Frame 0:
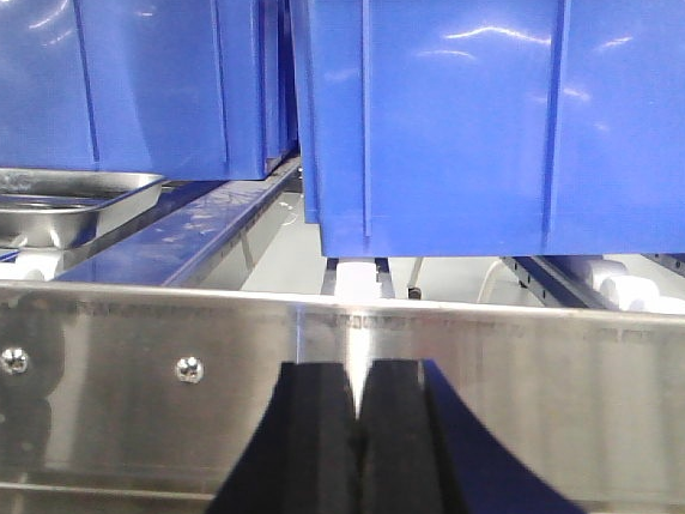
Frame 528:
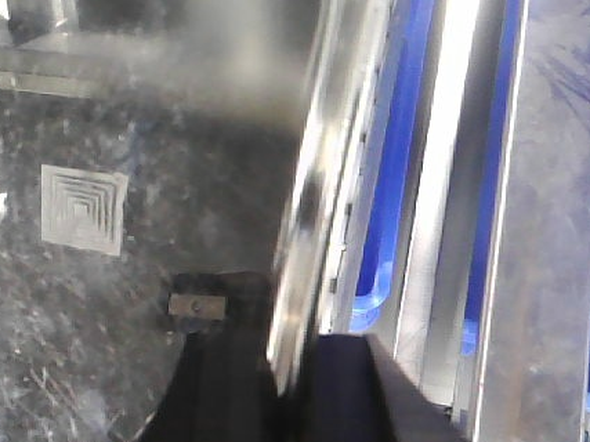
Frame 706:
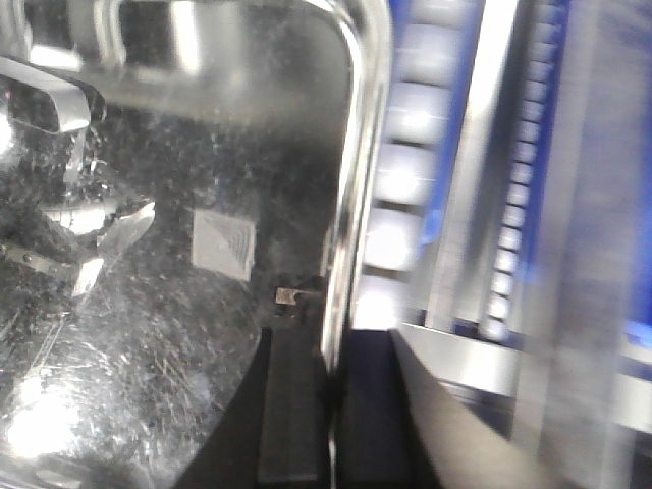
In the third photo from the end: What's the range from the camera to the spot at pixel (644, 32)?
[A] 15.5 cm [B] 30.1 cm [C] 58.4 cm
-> B
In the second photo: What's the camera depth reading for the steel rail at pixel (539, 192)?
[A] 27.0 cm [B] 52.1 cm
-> A
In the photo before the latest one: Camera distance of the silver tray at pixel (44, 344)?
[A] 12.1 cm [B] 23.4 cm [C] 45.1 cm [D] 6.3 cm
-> B
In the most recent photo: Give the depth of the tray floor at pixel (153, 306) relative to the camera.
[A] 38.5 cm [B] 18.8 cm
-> B
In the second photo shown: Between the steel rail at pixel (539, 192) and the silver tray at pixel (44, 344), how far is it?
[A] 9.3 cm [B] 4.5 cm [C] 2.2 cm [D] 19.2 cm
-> D
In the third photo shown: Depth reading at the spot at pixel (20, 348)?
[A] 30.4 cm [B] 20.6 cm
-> B
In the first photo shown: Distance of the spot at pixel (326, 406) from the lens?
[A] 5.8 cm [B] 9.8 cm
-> B
